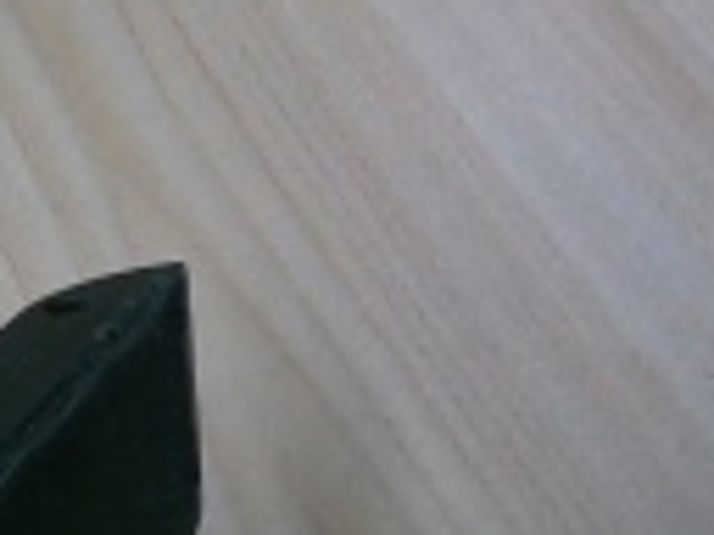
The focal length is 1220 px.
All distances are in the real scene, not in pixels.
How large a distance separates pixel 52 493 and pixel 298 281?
0.233ft

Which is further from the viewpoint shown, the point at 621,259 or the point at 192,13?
the point at 192,13

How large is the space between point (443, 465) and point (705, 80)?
0.060m

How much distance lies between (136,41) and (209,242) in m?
0.032

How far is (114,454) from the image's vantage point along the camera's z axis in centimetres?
8.1

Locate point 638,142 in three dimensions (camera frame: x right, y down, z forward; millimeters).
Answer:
(35, -16, 147)

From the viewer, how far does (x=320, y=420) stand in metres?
0.134

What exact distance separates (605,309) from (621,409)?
0.040ft

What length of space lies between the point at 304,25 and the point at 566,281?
5.0cm

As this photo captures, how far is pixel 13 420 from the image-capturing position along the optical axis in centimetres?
7.3

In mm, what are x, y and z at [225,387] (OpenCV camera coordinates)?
(-14, 13, 137)

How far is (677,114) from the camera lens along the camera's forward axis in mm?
148

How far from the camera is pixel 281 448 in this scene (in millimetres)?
133

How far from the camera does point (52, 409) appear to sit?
2.94 inches

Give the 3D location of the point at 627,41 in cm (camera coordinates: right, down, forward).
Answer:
(3.5, -2.9, 15.4)

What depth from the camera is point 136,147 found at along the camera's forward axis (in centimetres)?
15.3

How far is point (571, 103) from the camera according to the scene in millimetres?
150

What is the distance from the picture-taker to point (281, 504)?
0.428 feet
